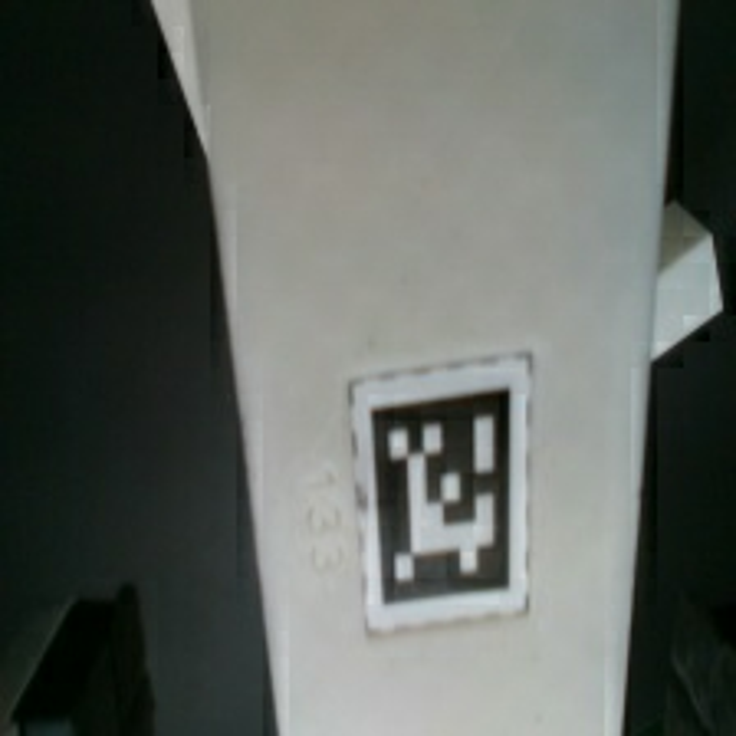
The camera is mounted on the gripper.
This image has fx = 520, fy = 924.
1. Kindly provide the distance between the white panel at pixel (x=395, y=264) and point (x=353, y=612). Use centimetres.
3.3 centimetres
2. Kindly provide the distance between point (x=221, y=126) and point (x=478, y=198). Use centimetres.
3.3 centimetres
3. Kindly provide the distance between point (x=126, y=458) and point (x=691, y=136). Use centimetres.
28.0 centimetres
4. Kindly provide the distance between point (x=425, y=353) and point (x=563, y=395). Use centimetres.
2.0 centimetres
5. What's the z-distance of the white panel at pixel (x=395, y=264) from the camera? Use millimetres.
70 millimetres
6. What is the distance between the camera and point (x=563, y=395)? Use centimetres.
7.4 centimetres
